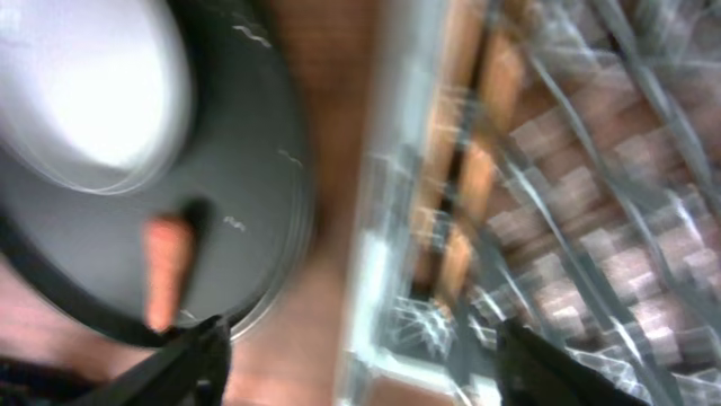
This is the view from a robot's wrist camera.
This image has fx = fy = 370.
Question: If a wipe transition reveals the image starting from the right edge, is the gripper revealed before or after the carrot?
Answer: before

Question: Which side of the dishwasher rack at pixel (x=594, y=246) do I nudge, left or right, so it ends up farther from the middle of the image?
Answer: left

